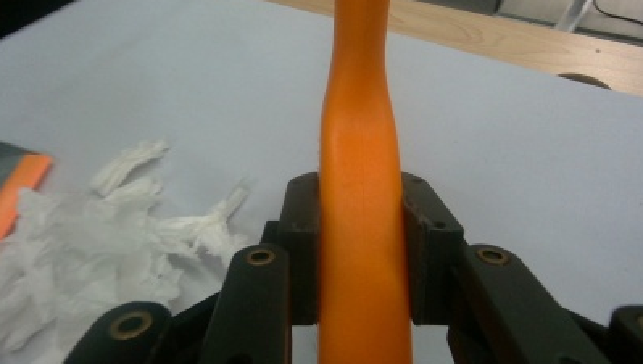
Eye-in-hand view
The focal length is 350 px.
Input: Distance between the spot at <82, 322> and the orange handle at pixel <361, 190> please
[A] 53 centimetres [B] 16 centimetres [C] 29 centimetres
Output: [B]
Input: Next, the distance between the scraps at pixel <103, 229> and the spot at <513, 71>.
[A] 29 centimetres [B] 60 centimetres
Output: [A]
Input: How far does the orange handle at pixel <361, 190> lie from the point of view of this shot?
[A] 2 centimetres [B] 19 centimetres [C] 9 centimetres [D] 4 centimetres
Output: [C]
Input: Say how far the spot at <479, 95> is from the spot at <363, 314>.
[A] 23 centimetres [B] 39 centimetres
Output: [A]
